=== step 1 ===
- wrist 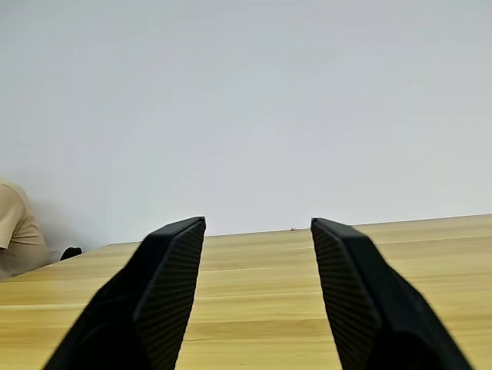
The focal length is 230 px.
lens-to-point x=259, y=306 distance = 32 cm
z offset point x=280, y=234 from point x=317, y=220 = 60 cm
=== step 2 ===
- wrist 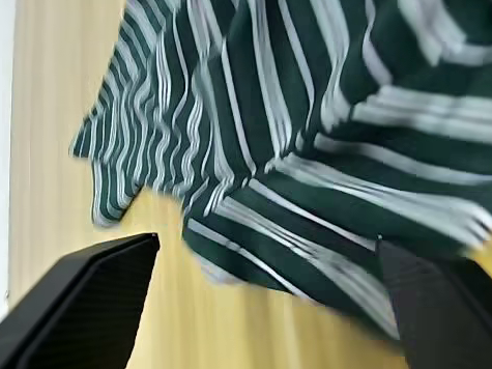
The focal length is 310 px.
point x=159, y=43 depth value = 25 cm
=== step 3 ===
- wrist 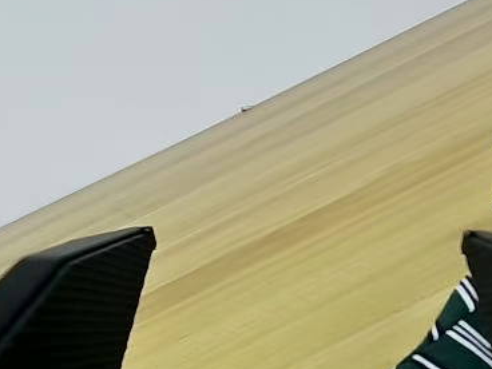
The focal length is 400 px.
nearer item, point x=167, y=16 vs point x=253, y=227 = Point x=253, y=227
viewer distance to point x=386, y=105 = 41 cm
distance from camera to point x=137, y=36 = 66 cm
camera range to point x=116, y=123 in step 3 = 71 cm
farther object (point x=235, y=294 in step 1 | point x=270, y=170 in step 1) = Point x=270, y=170 in step 1
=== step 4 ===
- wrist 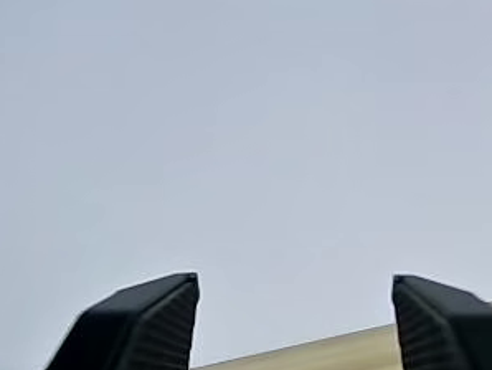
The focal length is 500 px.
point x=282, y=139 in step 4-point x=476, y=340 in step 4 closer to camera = Point x=476, y=340 in step 4
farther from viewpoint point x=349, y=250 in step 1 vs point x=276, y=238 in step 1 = Point x=276, y=238 in step 1
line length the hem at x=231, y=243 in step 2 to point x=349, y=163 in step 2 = 8 cm
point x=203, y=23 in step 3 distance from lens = 66 cm
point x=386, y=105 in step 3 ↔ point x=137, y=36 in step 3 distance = 43 cm
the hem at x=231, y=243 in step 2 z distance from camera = 17 cm
